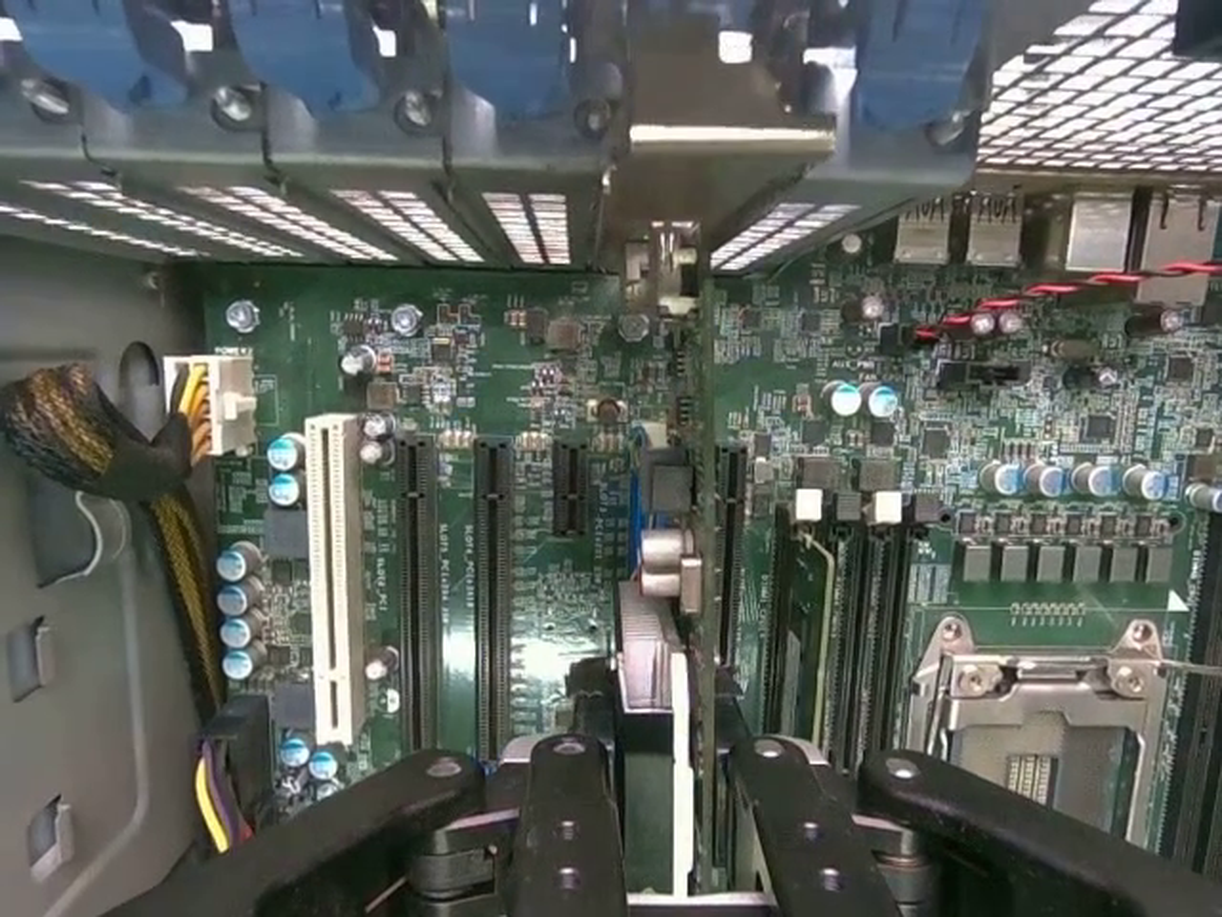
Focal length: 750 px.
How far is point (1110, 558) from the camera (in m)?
0.20
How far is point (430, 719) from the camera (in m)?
0.21
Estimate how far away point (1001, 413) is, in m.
0.20
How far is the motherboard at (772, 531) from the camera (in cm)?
20.8
